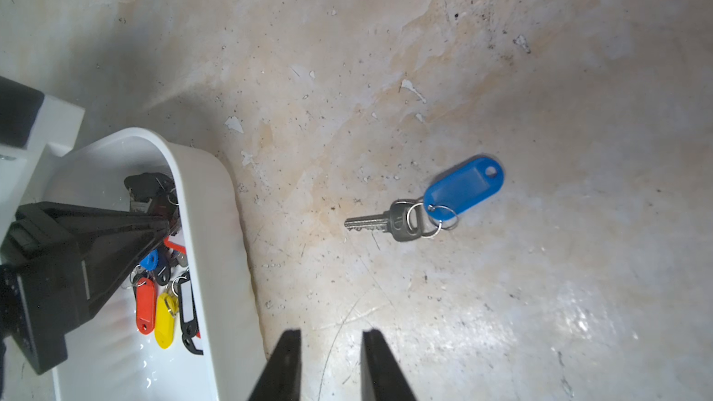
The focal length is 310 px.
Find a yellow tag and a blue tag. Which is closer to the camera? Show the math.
Yellow tag: pixel (167, 303), depth ≈ 26.7 cm
Blue tag: pixel (474, 181), depth ≈ 18.1 cm
Comparison: 18.1 < 26.7
Closer: blue tag
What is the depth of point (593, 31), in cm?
16.3
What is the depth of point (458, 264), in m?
0.19
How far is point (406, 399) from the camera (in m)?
0.07
